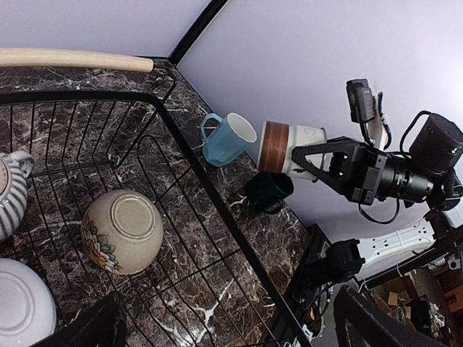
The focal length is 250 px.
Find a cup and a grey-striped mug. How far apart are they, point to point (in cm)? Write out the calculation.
Cup: at (234, 134), depth ~ 48.9 cm
Grey-striped mug: at (17, 164), depth ~ 20.3 cm
Difference across the image ~ 25.3 cm
Depth difference = 48.9 - 20.3 = 28.6 cm
Total distance = sqrt(difference across the image**2 + depth difference**2) = sqrt(25.3**2 + 28.6**2) = 38.2 cm
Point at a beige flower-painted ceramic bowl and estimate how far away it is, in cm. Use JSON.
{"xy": [123, 230], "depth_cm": 25.7}
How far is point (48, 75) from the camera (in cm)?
38.9
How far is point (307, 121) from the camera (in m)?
0.66
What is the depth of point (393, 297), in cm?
247.8
